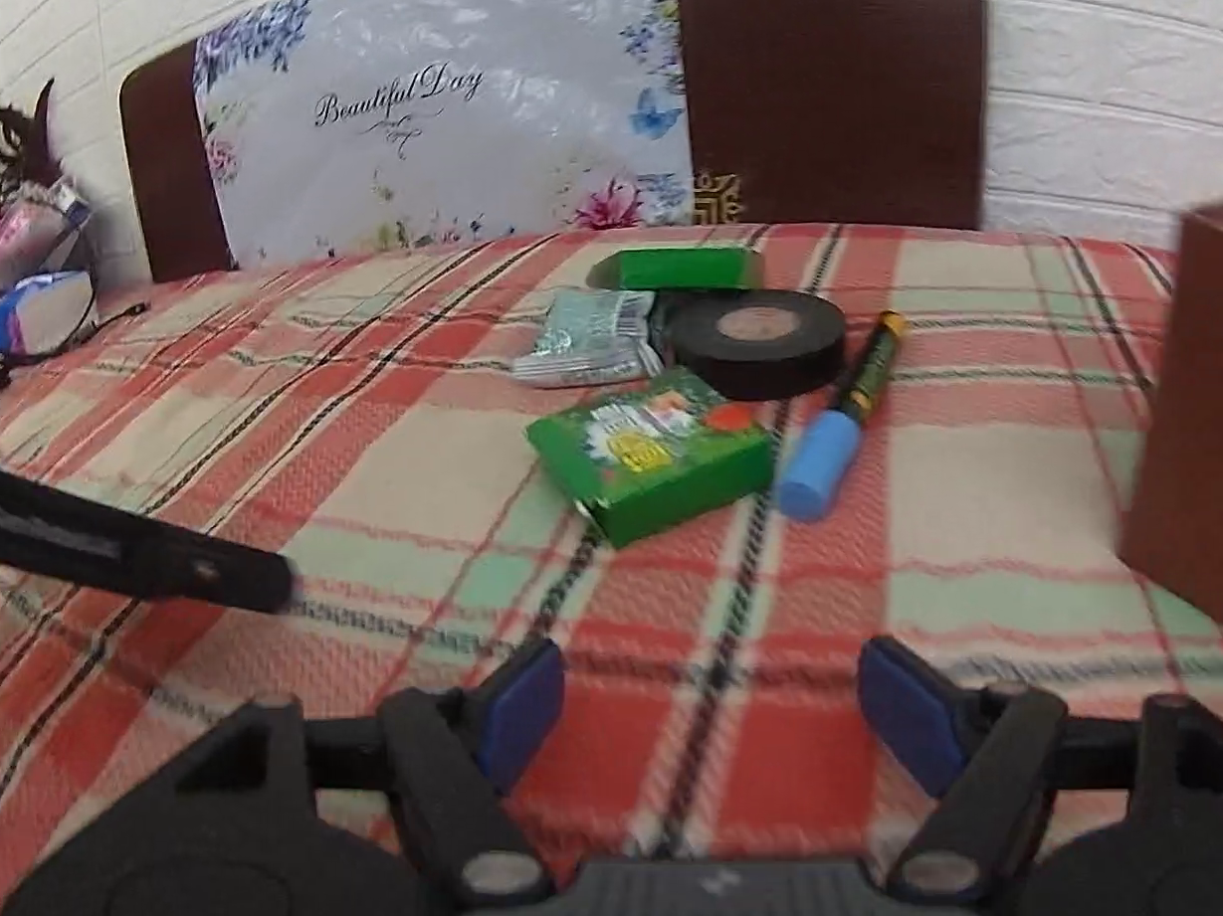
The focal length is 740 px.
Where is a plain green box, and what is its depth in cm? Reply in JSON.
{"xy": [678, 269], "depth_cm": 33.3}
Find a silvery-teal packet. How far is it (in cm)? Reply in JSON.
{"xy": [593, 338], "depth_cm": 30.8}
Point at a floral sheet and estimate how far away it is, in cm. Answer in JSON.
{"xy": [444, 134], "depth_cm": 50.7}
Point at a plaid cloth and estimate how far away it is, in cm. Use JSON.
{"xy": [951, 492], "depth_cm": 23.2}
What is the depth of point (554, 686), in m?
0.13
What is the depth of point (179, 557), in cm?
15.3
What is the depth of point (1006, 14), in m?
0.41
